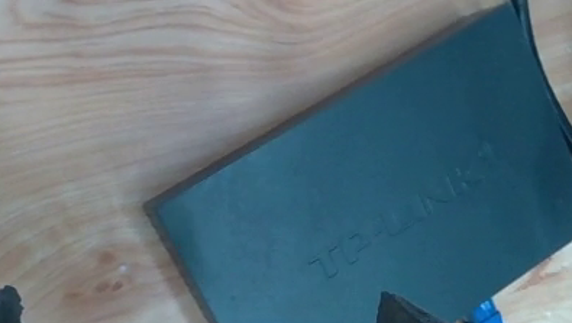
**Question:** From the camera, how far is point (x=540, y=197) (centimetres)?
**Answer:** 26.3

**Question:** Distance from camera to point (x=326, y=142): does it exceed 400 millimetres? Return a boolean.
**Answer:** false

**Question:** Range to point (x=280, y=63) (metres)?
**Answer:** 0.249

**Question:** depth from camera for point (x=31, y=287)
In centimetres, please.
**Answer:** 21.2

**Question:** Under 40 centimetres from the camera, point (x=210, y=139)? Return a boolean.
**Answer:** true

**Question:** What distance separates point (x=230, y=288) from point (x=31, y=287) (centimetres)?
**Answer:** 7.2

